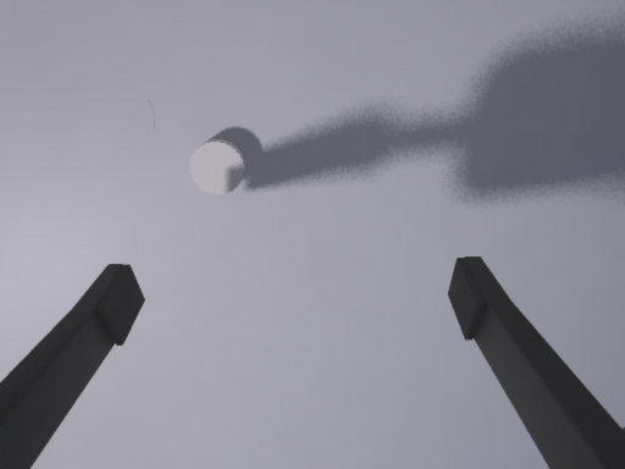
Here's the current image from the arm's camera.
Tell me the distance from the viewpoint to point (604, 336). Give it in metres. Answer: 0.242
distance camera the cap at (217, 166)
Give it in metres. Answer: 0.162
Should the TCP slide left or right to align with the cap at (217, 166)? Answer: left
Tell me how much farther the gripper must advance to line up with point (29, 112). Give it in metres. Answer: 0.065
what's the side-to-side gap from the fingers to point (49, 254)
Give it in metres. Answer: 0.117 to the left
